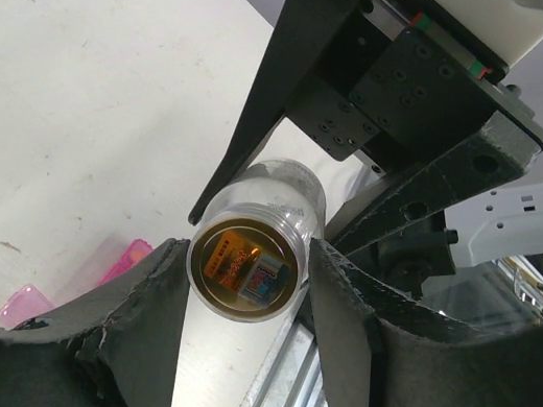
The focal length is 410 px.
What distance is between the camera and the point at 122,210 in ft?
1.20

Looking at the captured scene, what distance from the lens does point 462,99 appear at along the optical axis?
0.14 m

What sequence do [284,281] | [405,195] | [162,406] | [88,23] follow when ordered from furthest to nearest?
[88,23] > [405,195] > [284,281] > [162,406]

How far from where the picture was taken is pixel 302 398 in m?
0.40

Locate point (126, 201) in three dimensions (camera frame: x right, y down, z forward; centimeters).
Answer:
(-13.4, -0.1, 37.2)

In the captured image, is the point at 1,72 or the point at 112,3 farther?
the point at 112,3

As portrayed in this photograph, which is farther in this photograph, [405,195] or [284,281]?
[405,195]

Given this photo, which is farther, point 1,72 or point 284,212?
point 1,72

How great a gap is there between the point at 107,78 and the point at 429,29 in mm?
361

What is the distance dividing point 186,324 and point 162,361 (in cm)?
26.9

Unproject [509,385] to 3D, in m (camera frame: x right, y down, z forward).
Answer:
(0.022, 0.017, 0.040)

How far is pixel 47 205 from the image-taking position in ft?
1.08

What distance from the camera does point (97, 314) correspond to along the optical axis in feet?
0.25

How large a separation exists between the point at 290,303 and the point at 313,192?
0.06 m

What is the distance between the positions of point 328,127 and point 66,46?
0.33 metres

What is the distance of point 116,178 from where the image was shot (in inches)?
14.74

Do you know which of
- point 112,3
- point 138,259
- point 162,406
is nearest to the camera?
point 162,406

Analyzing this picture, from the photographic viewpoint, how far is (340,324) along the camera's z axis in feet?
0.31

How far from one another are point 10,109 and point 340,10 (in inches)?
12.85

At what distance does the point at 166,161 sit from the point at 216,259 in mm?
296

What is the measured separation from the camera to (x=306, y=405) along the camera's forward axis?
1.313 ft

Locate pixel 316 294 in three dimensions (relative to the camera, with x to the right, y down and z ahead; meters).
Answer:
(0.014, 0.028, 0.127)

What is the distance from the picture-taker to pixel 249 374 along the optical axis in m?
0.38
